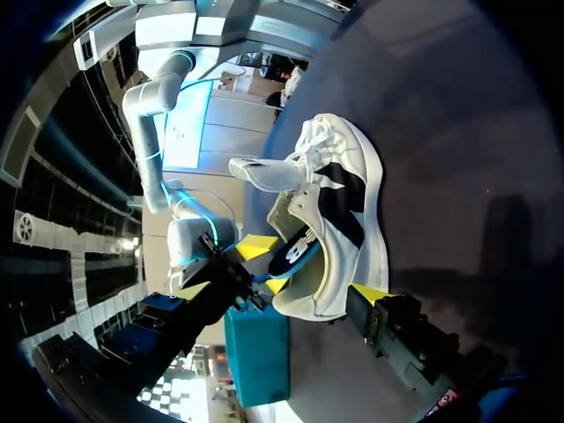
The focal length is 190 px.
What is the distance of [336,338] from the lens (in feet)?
0.806

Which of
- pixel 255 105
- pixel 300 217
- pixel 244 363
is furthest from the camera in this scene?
pixel 255 105

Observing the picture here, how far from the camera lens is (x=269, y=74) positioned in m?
2.050

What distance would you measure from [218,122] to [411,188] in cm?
271.9

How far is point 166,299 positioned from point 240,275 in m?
0.160

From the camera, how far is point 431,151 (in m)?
0.134

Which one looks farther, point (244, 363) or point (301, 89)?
point (301, 89)

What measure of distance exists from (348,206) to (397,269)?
91mm

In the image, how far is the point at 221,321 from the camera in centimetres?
219.6

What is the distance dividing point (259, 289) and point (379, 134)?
0.856ft

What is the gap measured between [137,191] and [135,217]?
33.95 inches

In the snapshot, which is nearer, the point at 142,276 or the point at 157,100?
the point at 157,100

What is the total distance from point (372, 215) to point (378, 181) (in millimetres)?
40

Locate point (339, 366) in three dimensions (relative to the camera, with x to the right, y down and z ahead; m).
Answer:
(0.097, 0.244, 0.218)

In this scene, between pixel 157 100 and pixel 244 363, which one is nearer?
pixel 244 363

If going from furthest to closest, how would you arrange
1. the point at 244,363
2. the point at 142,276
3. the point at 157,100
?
the point at 142,276 → the point at 157,100 → the point at 244,363

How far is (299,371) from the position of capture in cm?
32.8

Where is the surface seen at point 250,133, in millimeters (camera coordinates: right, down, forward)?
(-428, -1193, 2492)

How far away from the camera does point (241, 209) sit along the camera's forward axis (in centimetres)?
228.1

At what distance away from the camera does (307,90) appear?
399 millimetres

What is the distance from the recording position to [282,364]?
1.230 feet

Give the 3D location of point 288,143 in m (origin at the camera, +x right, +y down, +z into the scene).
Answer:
(0.024, -0.206, 0.501)

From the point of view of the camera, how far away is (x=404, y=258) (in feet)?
0.540
